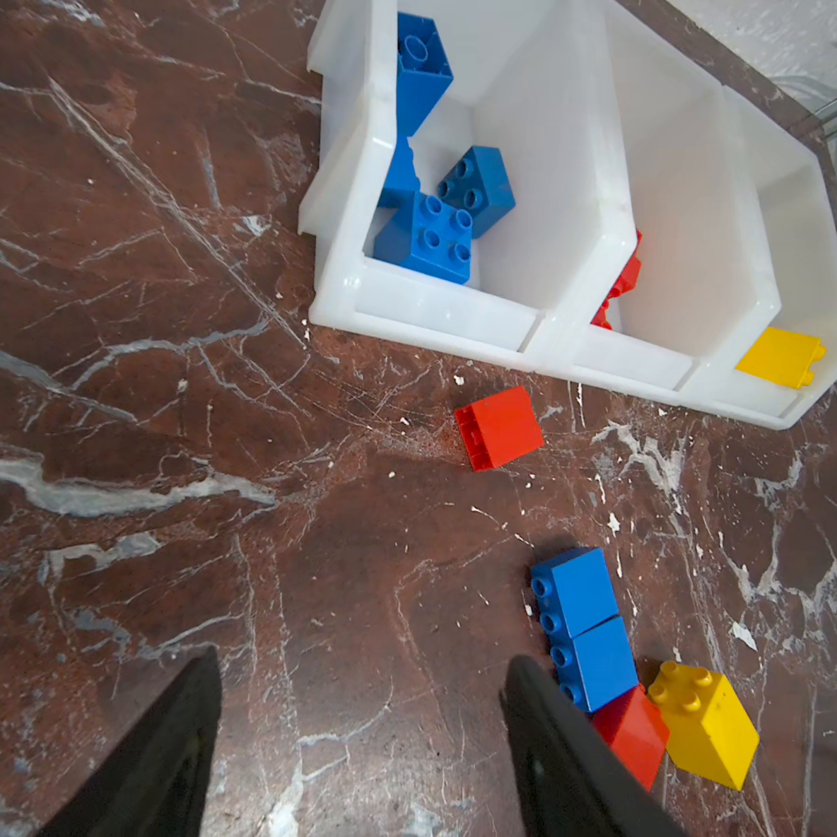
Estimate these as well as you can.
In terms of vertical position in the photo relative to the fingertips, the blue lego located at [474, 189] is further up.
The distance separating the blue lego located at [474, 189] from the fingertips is 22.5 cm.
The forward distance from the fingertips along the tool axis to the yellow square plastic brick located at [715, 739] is 7.9 cm.
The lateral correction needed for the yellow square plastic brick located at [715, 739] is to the right.
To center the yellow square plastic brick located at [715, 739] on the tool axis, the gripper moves 17.5 cm right and 15.3 cm down.
